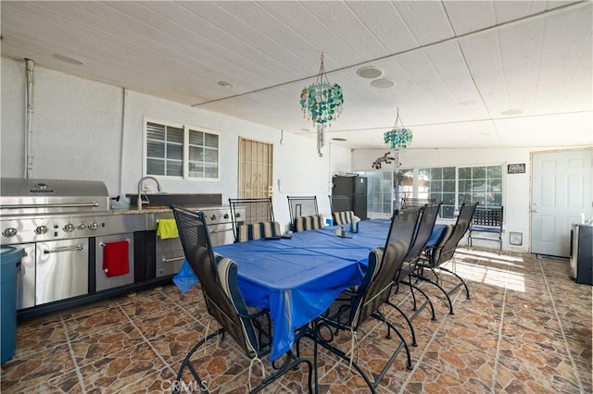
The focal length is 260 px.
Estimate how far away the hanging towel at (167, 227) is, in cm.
320.3
